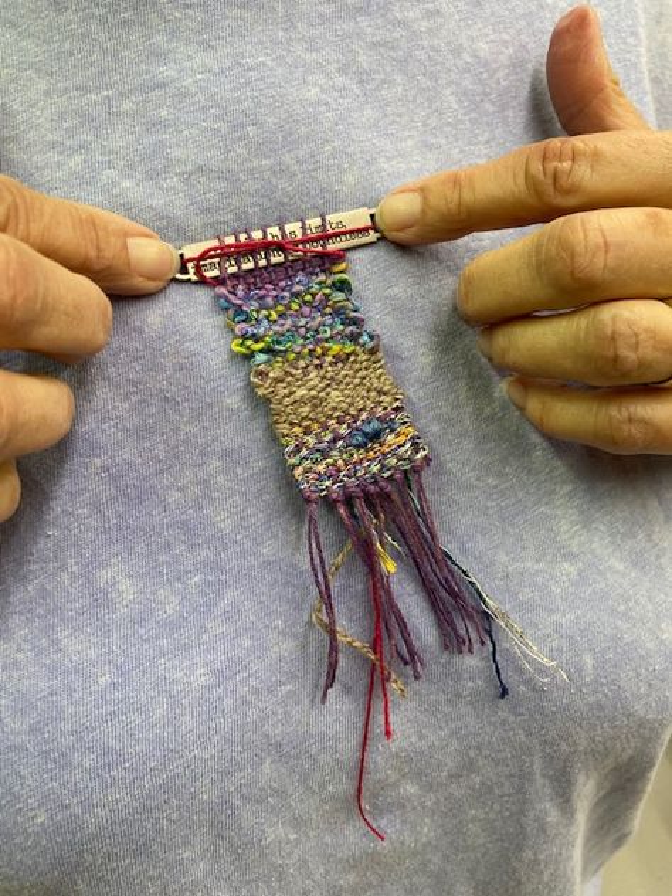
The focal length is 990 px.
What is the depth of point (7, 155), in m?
0.200
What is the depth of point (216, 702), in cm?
20.1
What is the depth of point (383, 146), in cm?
21.5
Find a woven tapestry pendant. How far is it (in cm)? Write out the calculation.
Position in the image: (345, 434)
Opposite edges: (264, 230), (383, 838)
Span in the image = sqrt((383 - 264)**2 + (838 - 230)**2) = 620 px
Actual span ~ 13.2 cm
Depth = focal length * actual span / span in the image = 990 * 13.2 / 620 = 21.1 cm
